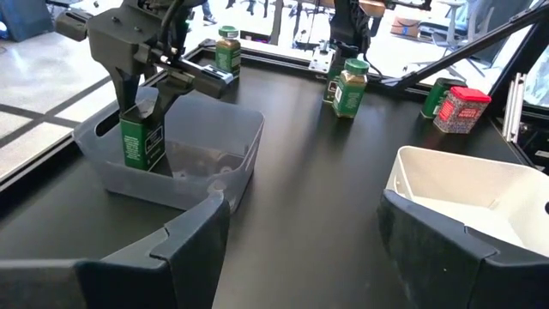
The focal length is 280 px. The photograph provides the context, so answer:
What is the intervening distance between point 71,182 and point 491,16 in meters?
3.731

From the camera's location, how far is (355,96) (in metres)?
0.528

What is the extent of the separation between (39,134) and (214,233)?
2.090 m

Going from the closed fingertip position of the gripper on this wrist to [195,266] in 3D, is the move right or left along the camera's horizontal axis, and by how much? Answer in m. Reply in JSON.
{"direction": "left", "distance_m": 0.031}

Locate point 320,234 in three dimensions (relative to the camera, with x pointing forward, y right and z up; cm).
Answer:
(33.9, 5.3, -9.4)

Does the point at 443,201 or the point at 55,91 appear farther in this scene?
the point at 55,91

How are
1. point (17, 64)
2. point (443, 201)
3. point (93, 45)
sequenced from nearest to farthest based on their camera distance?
point (93, 45) → point (443, 201) → point (17, 64)

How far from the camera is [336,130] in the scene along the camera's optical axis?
52.7 centimetres

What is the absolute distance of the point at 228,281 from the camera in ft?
0.922

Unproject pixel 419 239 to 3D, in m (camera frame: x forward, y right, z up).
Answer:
(0.078, 0.040, -0.023)

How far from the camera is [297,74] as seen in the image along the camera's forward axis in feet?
2.316

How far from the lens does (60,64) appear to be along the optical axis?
2347 millimetres

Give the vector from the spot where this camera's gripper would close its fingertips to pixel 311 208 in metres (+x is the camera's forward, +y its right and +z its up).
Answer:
(0.261, 0.036, -0.049)

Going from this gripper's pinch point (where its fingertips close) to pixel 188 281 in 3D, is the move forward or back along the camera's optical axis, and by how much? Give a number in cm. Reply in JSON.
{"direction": "back", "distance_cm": 4.2}

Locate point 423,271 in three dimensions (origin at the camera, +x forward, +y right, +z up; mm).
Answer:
(77, 41, -32)

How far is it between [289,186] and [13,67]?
2.928 meters

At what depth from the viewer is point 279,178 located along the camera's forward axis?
40.6 cm

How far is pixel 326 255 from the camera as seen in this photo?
1.044 feet

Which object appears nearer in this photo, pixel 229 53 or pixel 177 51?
pixel 177 51

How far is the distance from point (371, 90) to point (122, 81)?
0.564 m

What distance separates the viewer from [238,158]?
0.426 m

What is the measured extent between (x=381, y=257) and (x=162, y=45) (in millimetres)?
329

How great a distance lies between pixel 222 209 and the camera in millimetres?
92

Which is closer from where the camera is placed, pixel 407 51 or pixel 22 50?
pixel 22 50

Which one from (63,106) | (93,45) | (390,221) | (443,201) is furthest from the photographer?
(63,106)

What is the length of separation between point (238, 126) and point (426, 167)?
10.45 inches

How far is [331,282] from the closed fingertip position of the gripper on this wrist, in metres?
0.221
